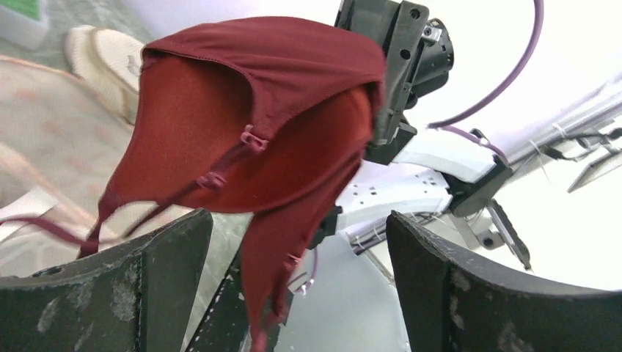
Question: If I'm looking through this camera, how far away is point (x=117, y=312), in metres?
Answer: ~0.078 m

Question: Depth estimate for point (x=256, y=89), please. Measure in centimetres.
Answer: ~14.2 cm

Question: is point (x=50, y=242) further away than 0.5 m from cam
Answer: No

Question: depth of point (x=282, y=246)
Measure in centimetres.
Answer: ~15.3 cm

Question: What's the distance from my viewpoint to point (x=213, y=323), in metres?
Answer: ~0.389 m

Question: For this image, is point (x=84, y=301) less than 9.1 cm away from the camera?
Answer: Yes

